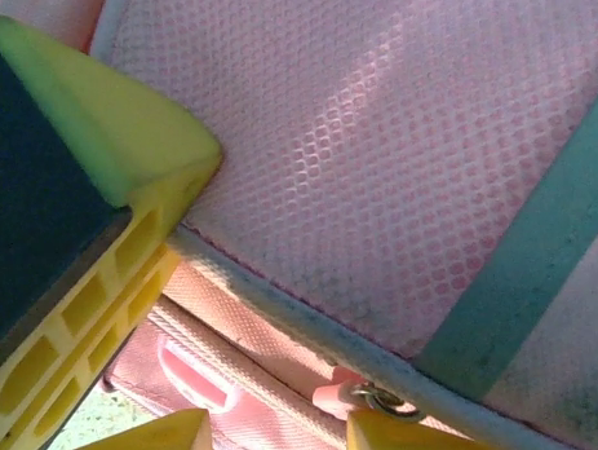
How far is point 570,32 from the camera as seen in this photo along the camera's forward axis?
0.238 feet

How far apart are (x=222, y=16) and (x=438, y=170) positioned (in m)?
0.045

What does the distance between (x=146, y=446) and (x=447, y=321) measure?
0.048 m

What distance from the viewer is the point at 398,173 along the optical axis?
0.250ft

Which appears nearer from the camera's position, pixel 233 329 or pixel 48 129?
pixel 48 129

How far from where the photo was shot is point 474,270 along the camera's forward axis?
0.236 ft

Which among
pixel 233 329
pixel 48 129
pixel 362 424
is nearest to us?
pixel 48 129

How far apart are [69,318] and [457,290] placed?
0.171 feet

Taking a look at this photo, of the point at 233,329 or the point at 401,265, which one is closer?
the point at 401,265

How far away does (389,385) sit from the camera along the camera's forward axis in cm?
7.3

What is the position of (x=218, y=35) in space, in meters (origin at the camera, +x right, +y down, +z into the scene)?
(-0.014, -0.033, 0.088)

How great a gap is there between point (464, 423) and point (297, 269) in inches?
1.26

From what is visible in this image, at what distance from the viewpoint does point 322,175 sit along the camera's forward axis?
0.262 feet

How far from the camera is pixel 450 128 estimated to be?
0.075 m

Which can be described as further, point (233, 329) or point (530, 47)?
point (233, 329)

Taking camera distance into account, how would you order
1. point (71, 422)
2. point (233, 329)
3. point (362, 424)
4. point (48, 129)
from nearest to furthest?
point (48, 129) → point (362, 424) → point (233, 329) → point (71, 422)

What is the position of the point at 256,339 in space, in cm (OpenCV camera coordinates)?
(-0.9, 2.5, 11.1)

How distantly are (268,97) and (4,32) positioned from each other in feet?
0.128

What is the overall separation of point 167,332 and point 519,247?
0.081 m

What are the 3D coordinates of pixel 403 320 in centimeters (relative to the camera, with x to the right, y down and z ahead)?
(1.5, 1.4, 7.4)

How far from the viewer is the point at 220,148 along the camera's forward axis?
0.277 feet

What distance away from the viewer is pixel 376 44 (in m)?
0.080

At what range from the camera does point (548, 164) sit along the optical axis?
71 millimetres
